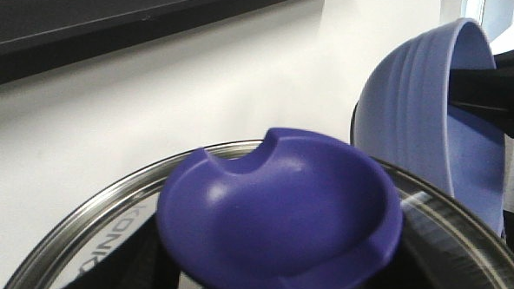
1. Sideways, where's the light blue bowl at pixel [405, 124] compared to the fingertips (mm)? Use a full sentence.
Compared with the fingertips, the light blue bowl sits off to the side by 74 millimeters to the right.
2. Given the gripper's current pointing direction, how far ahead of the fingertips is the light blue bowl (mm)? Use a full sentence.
Ignoring sideways offset, the light blue bowl is ahead of the fingertips along the approach axis by 125 millimeters.
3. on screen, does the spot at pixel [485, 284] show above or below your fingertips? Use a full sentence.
In the photo, the spot at pixel [485, 284] is below the fingertips.
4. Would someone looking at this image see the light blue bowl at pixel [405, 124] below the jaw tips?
No.
